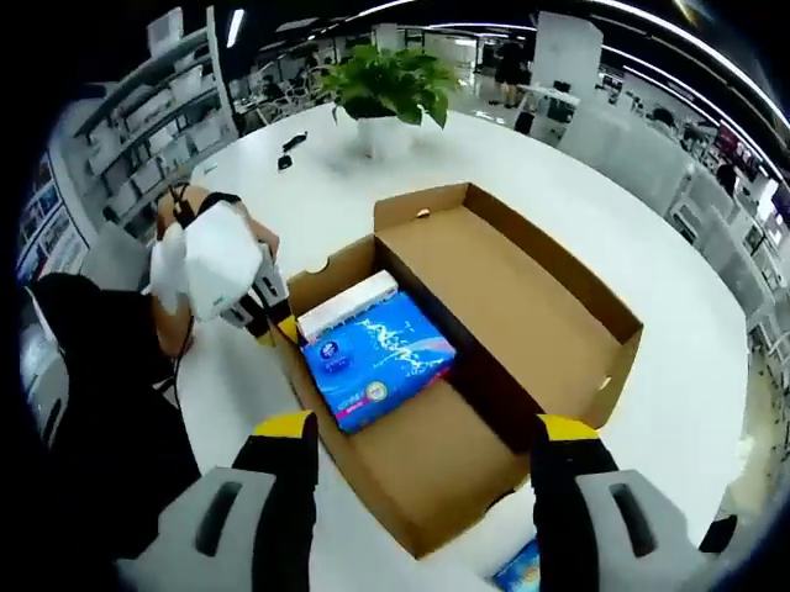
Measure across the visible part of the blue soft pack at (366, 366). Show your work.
Physical size ~ 12.8 cm
Opposite edges: (321, 392), (434, 328)
Size in pixels = sqrt((434 - 321)**2 + (392 - 328)**2) = 130 px
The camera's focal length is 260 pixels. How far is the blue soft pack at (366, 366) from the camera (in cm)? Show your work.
Depth = focal length * physical size / size in pixels = 260 * 12.8 / 130 = 25.6 cm
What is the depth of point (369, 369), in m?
0.23
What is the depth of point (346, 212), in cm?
47.8
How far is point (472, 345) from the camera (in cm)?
22.6
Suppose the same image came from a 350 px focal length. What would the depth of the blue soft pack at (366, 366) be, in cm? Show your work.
Depth = focal length * physical size / size in pixels = 350 * 12.8 / 130 = 34.5 cm
